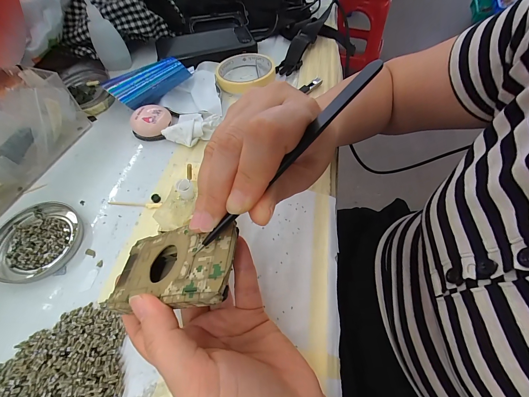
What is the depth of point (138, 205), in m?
0.265
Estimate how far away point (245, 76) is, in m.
0.368
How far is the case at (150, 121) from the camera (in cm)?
32.1
